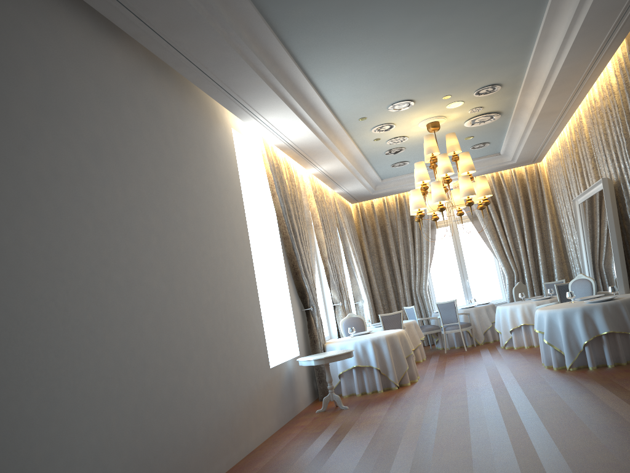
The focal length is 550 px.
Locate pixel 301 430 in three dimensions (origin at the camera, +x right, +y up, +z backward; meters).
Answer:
(-0.16, -2.36, -6.64)

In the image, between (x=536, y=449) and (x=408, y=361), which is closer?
(x=536, y=449)

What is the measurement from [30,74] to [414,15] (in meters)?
3.91

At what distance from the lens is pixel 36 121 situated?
376cm

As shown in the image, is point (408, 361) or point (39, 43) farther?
point (408, 361)

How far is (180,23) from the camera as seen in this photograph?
4.79 metres

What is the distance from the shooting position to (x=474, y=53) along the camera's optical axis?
7136 millimetres

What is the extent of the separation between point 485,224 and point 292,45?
9269 millimetres

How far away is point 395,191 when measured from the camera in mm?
14276

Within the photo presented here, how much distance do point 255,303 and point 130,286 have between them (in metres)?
2.74

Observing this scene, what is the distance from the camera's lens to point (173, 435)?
4.60m

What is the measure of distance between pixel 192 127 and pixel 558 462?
16.0 ft

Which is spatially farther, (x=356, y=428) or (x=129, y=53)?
(x=356, y=428)

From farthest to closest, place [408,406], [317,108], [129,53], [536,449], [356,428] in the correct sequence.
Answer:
1. [317,108]
2. [408,406]
3. [356,428]
4. [129,53]
5. [536,449]

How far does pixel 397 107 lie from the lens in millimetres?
8629

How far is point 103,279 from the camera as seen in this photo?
4.12m

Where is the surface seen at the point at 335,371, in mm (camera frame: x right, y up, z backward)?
(328, -2142, -8695)

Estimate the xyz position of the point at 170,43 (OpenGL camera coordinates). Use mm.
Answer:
(-1344, 1796, -5082)

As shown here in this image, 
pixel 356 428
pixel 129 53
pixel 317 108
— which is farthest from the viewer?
pixel 317 108

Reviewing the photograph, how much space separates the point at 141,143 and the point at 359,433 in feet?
12.4

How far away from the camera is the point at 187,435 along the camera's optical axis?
483 cm

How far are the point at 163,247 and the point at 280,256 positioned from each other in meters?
3.67

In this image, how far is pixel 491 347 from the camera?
11408mm
